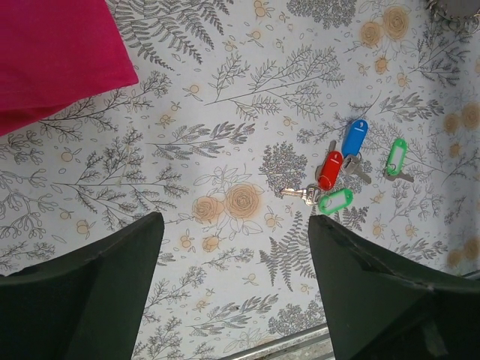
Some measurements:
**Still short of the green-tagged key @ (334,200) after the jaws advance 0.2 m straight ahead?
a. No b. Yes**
a

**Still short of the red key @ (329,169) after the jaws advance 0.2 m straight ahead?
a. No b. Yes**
a

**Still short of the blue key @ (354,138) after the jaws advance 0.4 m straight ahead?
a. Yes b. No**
b

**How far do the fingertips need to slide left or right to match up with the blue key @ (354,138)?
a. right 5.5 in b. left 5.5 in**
a

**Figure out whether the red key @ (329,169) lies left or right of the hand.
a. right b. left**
a

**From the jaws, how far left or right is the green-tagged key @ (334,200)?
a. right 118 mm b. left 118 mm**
a

